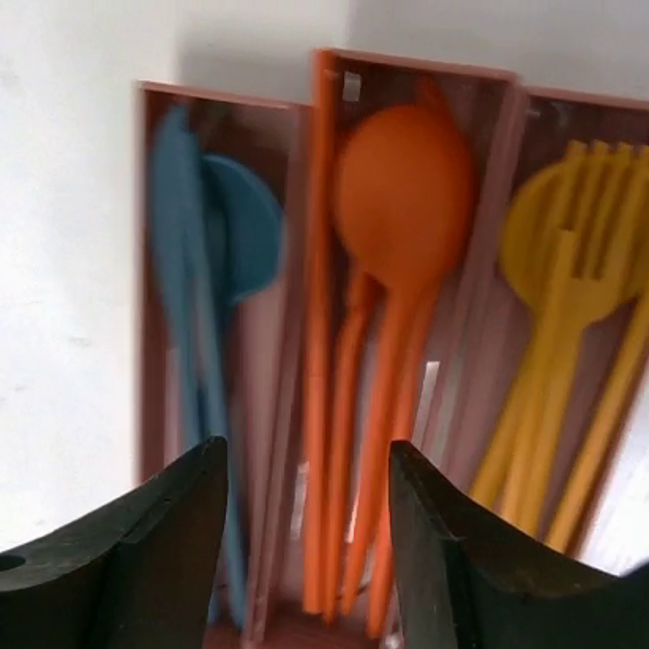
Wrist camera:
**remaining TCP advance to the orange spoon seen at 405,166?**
54 millimetres

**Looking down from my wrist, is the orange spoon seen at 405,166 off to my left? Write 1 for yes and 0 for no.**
0

